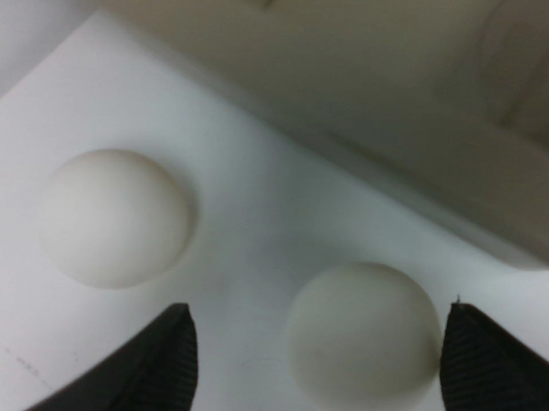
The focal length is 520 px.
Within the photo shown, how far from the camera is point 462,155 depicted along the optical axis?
74 millimetres

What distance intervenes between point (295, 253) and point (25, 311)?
0.280 feet

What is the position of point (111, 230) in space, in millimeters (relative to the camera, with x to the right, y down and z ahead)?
(-53, 8, 174)

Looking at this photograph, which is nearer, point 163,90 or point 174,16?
point 174,16

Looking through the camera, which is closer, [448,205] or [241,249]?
[448,205]

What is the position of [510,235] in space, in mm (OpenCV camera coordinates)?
(33, 4, 70)

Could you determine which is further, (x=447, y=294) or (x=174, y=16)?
(x=447, y=294)

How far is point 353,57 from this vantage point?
19.5 cm

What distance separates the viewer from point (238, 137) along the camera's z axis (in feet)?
0.61

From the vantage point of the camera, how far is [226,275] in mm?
163

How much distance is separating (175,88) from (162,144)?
0.03 m

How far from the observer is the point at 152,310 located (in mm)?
161

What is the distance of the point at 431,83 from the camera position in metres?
0.19

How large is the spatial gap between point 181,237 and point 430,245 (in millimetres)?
80

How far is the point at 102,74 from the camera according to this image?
0.20 m

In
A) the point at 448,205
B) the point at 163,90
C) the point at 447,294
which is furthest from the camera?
the point at 163,90

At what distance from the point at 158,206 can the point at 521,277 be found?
4.64 inches

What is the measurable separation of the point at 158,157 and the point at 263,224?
4.6 cm

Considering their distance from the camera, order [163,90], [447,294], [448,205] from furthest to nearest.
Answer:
[163,90] → [447,294] → [448,205]

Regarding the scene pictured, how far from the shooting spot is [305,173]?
0.17 m

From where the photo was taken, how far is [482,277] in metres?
0.15

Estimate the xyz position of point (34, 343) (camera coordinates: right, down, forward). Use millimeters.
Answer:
(-72, 42, 161)

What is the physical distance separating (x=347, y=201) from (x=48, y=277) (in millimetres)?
99
